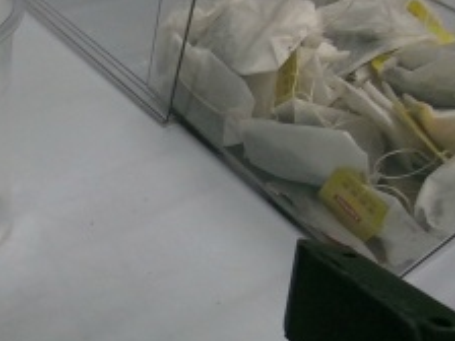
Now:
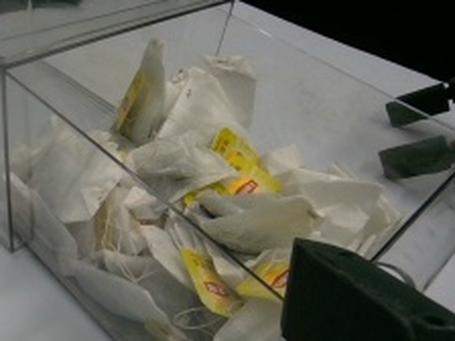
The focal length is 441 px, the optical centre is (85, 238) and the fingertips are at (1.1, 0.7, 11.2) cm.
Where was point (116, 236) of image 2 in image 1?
[309, 84]
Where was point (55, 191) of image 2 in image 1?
[235, 47]
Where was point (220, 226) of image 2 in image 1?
[434, 71]
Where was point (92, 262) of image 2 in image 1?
[272, 118]
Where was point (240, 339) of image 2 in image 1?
out of view
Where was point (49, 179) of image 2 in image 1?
[226, 36]
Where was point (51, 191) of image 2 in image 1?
[229, 47]
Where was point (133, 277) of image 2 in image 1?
[328, 123]
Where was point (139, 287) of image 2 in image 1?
[337, 131]
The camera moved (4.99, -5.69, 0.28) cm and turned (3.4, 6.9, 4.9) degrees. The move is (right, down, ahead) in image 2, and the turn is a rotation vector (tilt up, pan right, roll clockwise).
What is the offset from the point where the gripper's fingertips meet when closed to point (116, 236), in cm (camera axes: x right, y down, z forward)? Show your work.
In image 1: (309, 84)
Lens distortion: small
Without the rotation = (309, 84) rotated by (-3.4, -6.9, -4.9) degrees = (231, 104)
Parallax in y = 104 − 236 = -132 px
Pixels from centre = 104 − 238 = -134 px
Depth = (focal length × move down − pixels from centre × move ahead) / parallax = (441 × (-5.69) − (-134) × 0.28) / (-132) = (-2509.29 − (-37.52)) / (-132) = -2471.77 / (-132) = 18.7 cm
Right of the camera = (x − centre x) × depth / focal length = (116 − 85) × 18.7 / 441 = 1.3 cm
Down from the camera = (y − centre y) × depth / focal length = (236 − 238) × 18.7 / 441 = -0.1 cm
Offset = (right, down, depth) − fingertips = (1.3, -0.1, 18.7) − (1.1, 0.7, 11.2) = (0.2, -0.8, 7.5) cm
Between the fingers? no
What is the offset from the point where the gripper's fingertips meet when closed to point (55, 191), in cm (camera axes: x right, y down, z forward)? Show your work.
In image 1: (235, 47)
Lens distortion: small
Without the rotation = (235, 47) rotated by (-3.4, -6.9, -4.9) degrees = (160, 73)
Parallax in y = 73 − 191 = -118 px
Pixels from centre = 73 − 238 = -165 px
Depth = (focal length × move down − pixels from centre × move ahead) / parallax = (441 × (-5.69) − (-165) × 0.28) / (-118) = (-2509.29 − (-46.2)) / (-118) = -2463.09 / (-118) = 20.9 cm
Right of the camera = (x − centre x) × depth / focal length = (55 − 85) × 20.9 / 441 = -1.4 cm
Down from the camera = (y − centre y) × depth / focal length = (191 − 238) × 20.9 / 441 = -2.2 cm
Offset = (right, down, depth) − fingertips = (-1.4, -2.2, 20.9) − (1.1, 0.7, 11.2) = (-2.5, -2.9, 9.7) cm
Between the fingers? no
